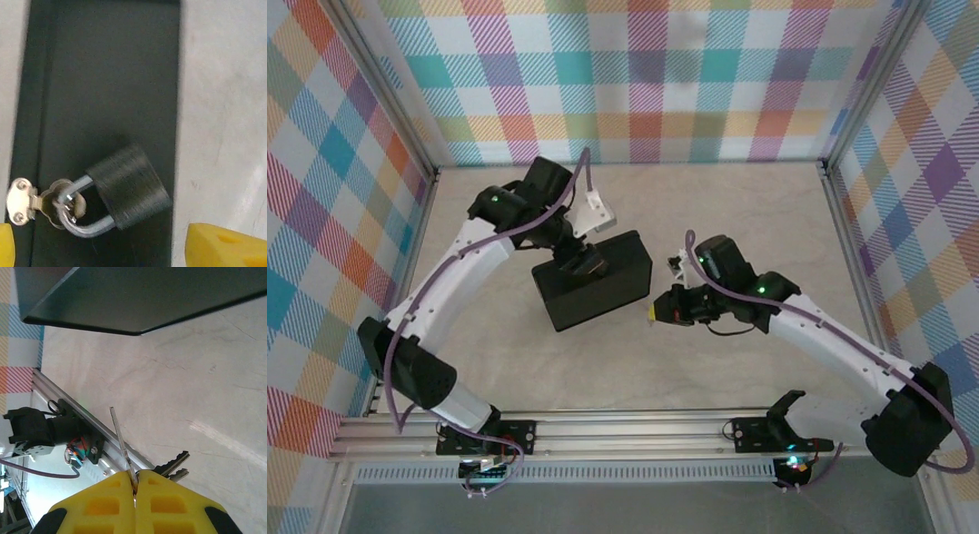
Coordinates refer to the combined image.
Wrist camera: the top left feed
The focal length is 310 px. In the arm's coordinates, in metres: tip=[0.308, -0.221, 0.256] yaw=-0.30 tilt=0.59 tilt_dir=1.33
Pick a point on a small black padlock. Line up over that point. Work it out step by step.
Small black padlock: pixel (129, 185)
Where the gripper would land: (104, 213)
Error right in the image ≈ 0.012 m
Error up in the image ≈ 0.013 m
Image right, in the arm's axes = (cos(yaw), sin(yaw)) = (cos(-0.30), sin(-0.30)) = (0.955, -0.296)
Image up, in the arm's axes = (-sin(yaw), cos(yaw)) = (0.296, 0.955)
Move = error right · image right + error up · image up = 0.012 · (0.955, -0.296) + 0.013 · (0.296, 0.955) = (0.015, 0.009) m
New position = tip + move = (0.308, -0.221) + (0.015, 0.009) = (0.323, -0.212) m
Length of the move = √(0.015² + 0.009²) = 0.017 m
Lined up already (within 0.02 m)? 0.017 < 0.02, so yes
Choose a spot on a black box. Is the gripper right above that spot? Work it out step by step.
Black box: pixel (102, 75)
Where the gripper would land: (104, 213)
Error right in the image ≈ 0.000 m
Error up in the image ≈ 0.069 m
Image right, in the arm's axes = (cos(yaw), sin(yaw)) = (cos(-0.30), sin(-0.30)) = (0.955, -0.296)
Image up, in the arm's axes = (-sin(yaw), cos(yaw)) = (0.296, 0.955)
Move = error right · image right + error up · image up = 0.000 · (0.955, -0.296) + 0.069 · (0.296, 0.955) = (0.020, 0.066) m
New position = tip + move = (0.308, -0.221) + (0.020, 0.066) = (0.328, -0.155) m
Length of the move = √(0.020² + 0.066²) = 0.069 m
Lined up (within 0.02 m)? 0.069 ≥ 0.02, so no
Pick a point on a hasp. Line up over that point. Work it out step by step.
Hasp: pixel (20, 202)
Where the gripper would land: (104, 213)
Error right in the image ≈ -0.041 m
Error up in the image ≈ 0.005 m
Image right, in the arm's axes = (cos(yaw), sin(yaw)) = (cos(-0.30), sin(-0.30)) = (0.955, -0.296)
Image up, in the arm's axes = (-sin(yaw), cos(yaw)) = (0.296, 0.955)
Move = error right · image right + error up · image up = -0.041 · (0.955, -0.296) + 0.005 · (0.296, 0.955) = (-0.038, 0.017) m
New position = tip + move = (0.308, -0.221) + (-0.038, 0.017) = (0.270, -0.204) m
Length of the move = √((-0.038)² + 0.017²) = 0.042 m
Lined up already (within 0.02 m)? 0.042 ≥ 0.02, so no
